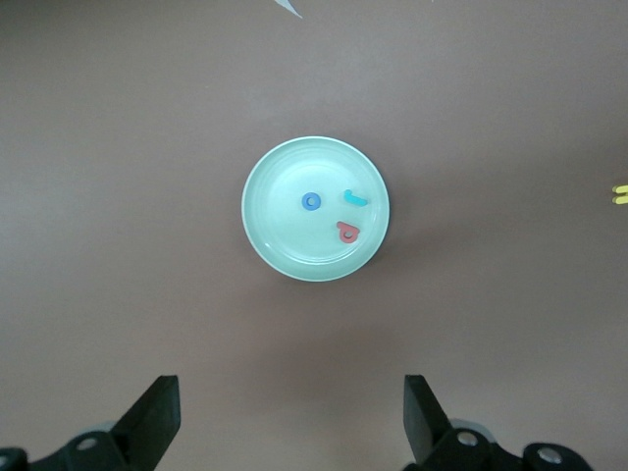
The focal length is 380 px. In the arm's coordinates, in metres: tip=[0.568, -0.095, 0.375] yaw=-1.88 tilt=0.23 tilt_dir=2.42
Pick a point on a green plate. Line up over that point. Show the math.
Green plate: pixel (315, 196)
Spot straight below the gripper: (334, 204)
Gap right in the picture ≈ -0.026 m
Gap up in the picture ≈ 0.012 m
Picture right, in the arm's axes = (cos(yaw), sin(yaw)) = (cos(-1.88), sin(-1.88)) = (-0.304, -0.953)
Picture up, in the arm's axes = (-sin(yaw), cos(yaw)) = (0.953, -0.304)
Move = gap right × picture right + gap up × picture up = -0.026 × (-0.304, -0.953) + 0.012 × (0.953, -0.304) = (0.019, 0.021) m
New position = tip + move = (0.568, -0.095) + (0.019, 0.021) = (0.587, -0.074) m
Distance to move = √(0.019² + 0.021²) = 0.028 m
Lined up before moving (within 0.02 m)? 0.028 ≥ 0.02, so no
